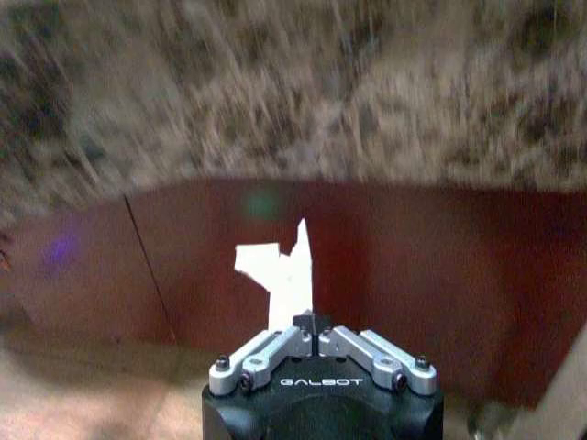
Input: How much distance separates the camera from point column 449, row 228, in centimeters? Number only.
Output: 42.0
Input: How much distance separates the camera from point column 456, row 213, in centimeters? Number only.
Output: 41.0
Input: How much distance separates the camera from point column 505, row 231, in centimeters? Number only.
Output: 40.5
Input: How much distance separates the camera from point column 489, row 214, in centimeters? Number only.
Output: 39.9
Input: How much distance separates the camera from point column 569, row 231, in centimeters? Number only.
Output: 38.2
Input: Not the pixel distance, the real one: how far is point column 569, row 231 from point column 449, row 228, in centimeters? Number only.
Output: 14.0
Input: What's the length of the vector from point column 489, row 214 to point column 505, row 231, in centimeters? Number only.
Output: 3.2
